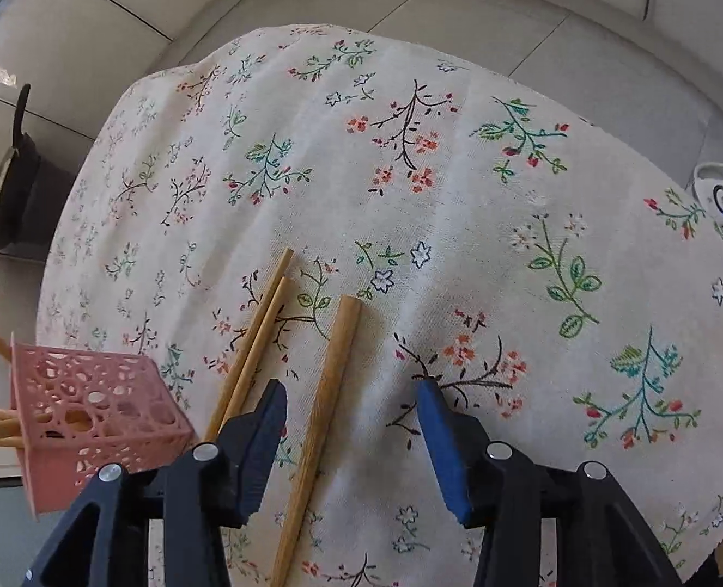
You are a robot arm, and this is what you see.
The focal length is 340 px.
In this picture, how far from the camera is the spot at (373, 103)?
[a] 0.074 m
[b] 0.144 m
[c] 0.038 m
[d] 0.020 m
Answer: [b] 0.144 m
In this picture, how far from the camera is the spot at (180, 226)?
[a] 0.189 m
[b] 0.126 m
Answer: [a] 0.189 m
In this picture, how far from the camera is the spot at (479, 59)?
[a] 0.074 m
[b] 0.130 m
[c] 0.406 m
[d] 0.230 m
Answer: [c] 0.406 m
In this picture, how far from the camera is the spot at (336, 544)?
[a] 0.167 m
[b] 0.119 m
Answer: [b] 0.119 m
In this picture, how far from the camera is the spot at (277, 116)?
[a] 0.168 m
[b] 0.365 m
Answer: [a] 0.168 m
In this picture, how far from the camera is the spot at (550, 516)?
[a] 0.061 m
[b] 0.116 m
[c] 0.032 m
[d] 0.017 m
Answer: [a] 0.061 m
